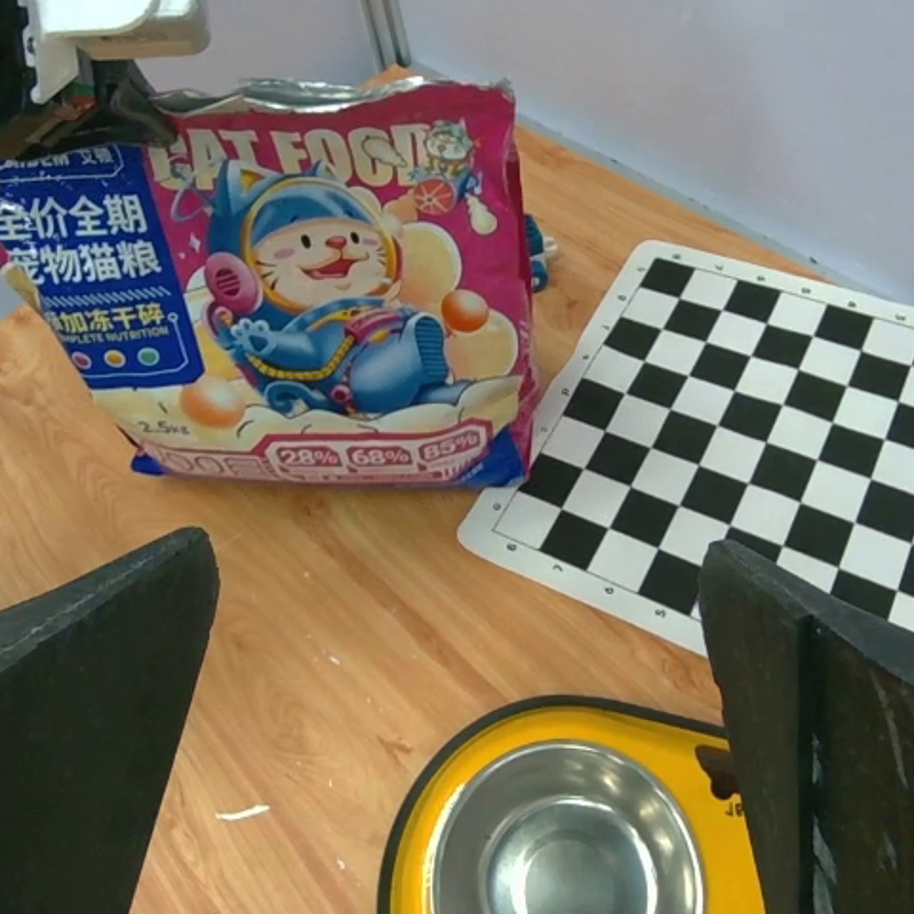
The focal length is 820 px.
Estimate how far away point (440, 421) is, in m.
0.501
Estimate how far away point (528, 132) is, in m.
0.842
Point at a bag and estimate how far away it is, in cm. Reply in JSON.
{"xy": [267, 271], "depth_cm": 43.6}
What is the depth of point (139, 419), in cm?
52.0
